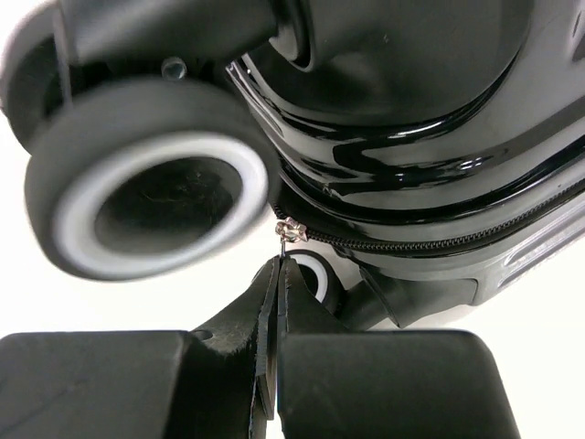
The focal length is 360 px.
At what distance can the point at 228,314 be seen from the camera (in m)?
0.091

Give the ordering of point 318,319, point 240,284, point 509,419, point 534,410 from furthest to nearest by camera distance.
point 240,284, point 534,410, point 318,319, point 509,419

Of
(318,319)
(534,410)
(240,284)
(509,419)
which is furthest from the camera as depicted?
(240,284)

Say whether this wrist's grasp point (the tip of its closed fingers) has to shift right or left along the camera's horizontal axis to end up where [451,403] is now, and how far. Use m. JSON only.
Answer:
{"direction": "right", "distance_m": 0.018}

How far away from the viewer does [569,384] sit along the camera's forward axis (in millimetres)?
177

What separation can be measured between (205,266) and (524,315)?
0.737 feet

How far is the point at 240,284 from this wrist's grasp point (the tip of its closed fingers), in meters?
0.135

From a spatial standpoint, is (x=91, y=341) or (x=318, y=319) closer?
(x=91, y=341)

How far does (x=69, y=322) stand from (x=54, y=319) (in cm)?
2.2

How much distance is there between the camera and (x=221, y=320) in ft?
0.286

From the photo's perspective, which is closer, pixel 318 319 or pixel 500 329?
pixel 318 319

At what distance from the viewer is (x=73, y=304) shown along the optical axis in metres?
0.327

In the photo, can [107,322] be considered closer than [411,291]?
No

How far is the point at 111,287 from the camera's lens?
321mm

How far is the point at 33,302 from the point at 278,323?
1.197 ft

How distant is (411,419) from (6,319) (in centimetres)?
43.6

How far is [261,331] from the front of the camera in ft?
0.261

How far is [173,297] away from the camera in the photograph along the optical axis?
291 millimetres

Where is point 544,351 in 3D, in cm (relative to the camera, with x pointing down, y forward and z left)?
(6.8, 18.8, -13.1)

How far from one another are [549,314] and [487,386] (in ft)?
0.688

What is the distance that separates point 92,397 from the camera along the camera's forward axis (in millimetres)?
30

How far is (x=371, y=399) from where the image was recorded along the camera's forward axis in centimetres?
3.0

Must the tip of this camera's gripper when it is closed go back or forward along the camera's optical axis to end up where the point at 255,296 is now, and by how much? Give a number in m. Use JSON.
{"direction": "back", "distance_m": 0.046}

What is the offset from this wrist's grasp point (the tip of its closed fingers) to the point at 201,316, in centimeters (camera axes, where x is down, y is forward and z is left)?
(5.2, 12.3, 6.5)

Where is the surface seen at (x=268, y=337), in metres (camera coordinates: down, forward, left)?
(0.025, 0.078, 0.006)

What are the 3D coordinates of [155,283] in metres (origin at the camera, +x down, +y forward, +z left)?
(0.052, 0.306, 0.118)
